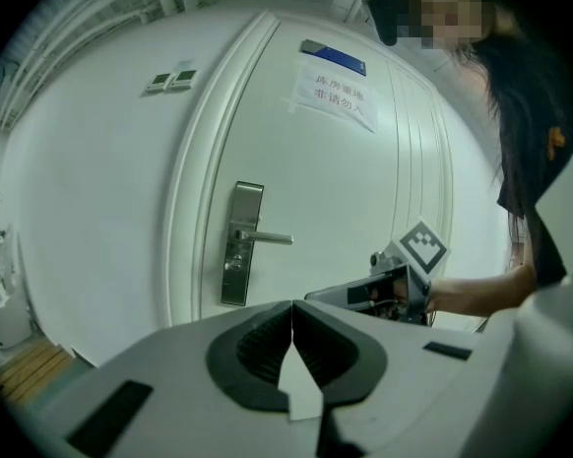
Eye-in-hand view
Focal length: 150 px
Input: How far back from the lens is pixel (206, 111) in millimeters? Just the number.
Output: 322
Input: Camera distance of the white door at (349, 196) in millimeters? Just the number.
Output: 415
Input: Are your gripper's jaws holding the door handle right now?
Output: No, your jaws aren't touching the door handle.
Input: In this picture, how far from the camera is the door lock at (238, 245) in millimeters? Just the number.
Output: 363
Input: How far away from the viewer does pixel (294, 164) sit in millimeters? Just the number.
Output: 385
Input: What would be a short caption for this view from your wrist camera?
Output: Gripper facing a closed white door
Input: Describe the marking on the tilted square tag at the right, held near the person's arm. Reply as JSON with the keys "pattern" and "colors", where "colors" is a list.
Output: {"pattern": "blocky, pixel-like fiducial marker", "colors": ["black", "white"]}
